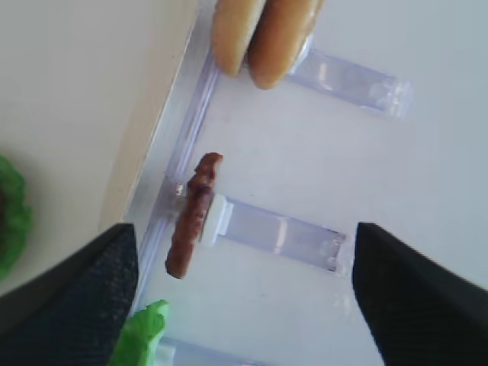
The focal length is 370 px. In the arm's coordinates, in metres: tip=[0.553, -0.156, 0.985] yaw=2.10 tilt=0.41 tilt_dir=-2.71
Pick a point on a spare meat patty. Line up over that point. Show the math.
Spare meat patty: at (191, 217)
Where the gripper would land: (233, 206)
Error right in the image: about -0.027 m
Error up in the image: about -0.002 m
Image right, in the arm's axes = (cos(yaw), sin(yaw)) = (cos(2.10), sin(2.10)) = (-0.505, 0.863)
Image up, in the arm's axes = (-sin(yaw), cos(yaw)) = (-0.863, -0.505)
Move = error right * image right + error up * image up = -0.027 * (-0.505, 0.863) + (-0.002) * (-0.863, -0.505) = (0.015, -0.022) m
Goal = tip + move = (0.553, -0.156) + (0.015, -0.022) = (0.568, -0.178) m
Distance to move = sqrt(0.015^2 + (-0.022)^2) = 0.027 m
Already lined up (within 0.02 m)? 0.027 >= 0.02, so no
